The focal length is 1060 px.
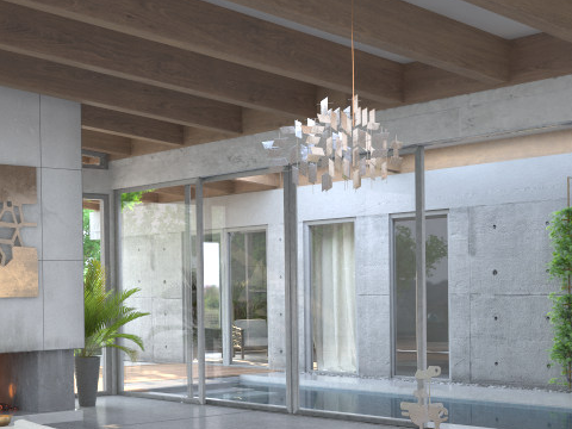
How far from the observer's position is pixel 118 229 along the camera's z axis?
13956 millimetres

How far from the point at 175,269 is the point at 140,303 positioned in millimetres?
875

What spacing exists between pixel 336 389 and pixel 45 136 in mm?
4040

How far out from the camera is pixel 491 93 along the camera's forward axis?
31.7ft

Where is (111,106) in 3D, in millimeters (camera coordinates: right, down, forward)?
(-1798, -1107, 10899)

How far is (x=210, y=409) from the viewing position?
1203 cm

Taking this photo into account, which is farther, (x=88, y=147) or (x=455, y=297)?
(x=455, y=297)

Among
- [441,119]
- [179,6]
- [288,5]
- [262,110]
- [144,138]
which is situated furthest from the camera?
[144,138]

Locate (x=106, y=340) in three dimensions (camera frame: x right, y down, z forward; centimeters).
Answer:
(-238, 166, 1382)

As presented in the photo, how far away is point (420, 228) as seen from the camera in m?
10.4

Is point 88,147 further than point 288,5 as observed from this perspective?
Yes

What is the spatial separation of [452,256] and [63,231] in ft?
20.7

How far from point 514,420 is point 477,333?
11.6 feet

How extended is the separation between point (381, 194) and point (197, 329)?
10.5 ft

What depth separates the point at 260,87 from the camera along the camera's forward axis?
10704mm

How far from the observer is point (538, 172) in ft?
47.0

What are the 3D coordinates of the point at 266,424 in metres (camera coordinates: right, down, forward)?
(-0.20, 2.13, 10.58)

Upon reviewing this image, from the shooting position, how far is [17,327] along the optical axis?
34.8ft

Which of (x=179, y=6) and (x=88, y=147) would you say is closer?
(x=179, y=6)

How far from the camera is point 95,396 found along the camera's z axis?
12.4 metres

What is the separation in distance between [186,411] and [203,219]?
2390 mm

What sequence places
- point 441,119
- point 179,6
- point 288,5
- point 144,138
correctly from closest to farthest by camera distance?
point 288,5, point 179,6, point 441,119, point 144,138

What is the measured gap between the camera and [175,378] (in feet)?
42.5
